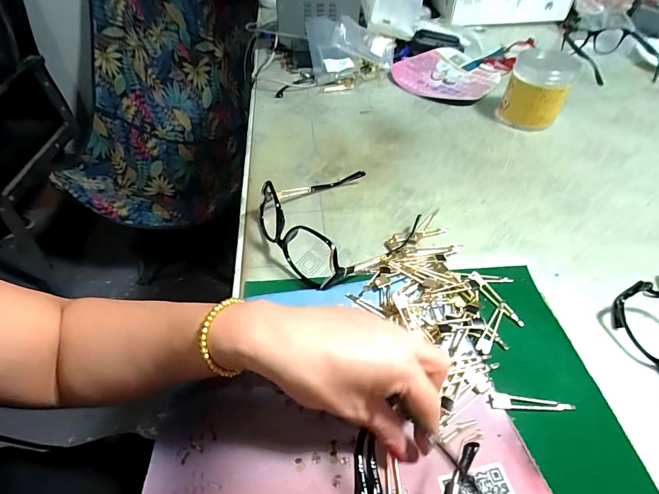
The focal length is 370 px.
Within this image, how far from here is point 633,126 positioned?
60.6 cm

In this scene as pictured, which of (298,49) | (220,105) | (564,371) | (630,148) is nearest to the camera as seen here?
(564,371)

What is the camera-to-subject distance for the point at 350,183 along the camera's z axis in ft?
1.570

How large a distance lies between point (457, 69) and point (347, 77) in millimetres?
227

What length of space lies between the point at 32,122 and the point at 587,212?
5.124ft

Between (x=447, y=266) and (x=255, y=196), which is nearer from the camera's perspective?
(x=447, y=266)

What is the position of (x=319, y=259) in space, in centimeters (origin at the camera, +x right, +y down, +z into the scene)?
(-1.1, 1.4, 39.5)

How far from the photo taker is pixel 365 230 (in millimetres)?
425

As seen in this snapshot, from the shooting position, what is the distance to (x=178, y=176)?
122.9 centimetres

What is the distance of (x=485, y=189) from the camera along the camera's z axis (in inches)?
18.90

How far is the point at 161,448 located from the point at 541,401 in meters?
0.307

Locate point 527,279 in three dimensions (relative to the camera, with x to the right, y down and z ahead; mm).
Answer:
(201, 34, 382)

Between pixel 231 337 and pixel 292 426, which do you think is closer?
pixel 231 337

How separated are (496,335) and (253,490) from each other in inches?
9.28

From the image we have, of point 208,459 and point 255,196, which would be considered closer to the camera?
point 208,459

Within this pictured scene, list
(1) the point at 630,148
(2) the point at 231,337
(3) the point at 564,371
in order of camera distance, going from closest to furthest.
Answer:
1. (2) the point at 231,337
2. (3) the point at 564,371
3. (1) the point at 630,148

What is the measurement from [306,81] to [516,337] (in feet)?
1.777

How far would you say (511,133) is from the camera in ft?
1.907

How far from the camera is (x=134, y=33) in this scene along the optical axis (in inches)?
46.80

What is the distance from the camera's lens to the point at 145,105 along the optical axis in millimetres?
1222

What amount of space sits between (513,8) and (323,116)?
2.271 feet

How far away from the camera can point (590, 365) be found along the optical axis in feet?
1.056

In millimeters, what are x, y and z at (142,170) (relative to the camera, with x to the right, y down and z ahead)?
(-601, -243, 1210)
